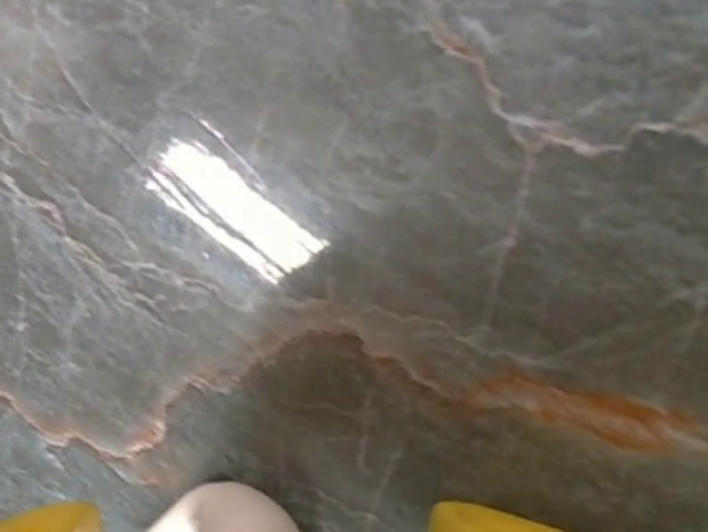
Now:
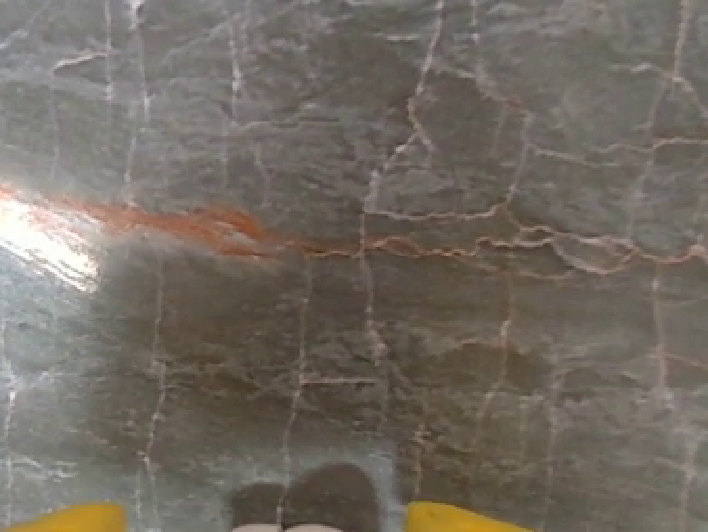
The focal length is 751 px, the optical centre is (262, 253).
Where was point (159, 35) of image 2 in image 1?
out of view
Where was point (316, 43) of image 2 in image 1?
out of view
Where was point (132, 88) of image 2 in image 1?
out of view
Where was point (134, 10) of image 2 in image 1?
out of view
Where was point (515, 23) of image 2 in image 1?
out of view
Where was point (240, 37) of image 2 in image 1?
out of view
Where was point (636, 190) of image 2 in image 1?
out of view
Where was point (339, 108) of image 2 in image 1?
out of view
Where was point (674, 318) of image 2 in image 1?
out of view
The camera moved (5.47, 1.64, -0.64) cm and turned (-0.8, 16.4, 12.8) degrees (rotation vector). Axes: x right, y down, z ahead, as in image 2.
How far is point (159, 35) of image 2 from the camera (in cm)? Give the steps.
Same point in image 1: out of view, so can't triangulate
Depth ≈ 8.5 cm
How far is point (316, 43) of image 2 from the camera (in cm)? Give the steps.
Same point in image 1: out of view, so can't triangulate
Depth ≈ 8.3 cm
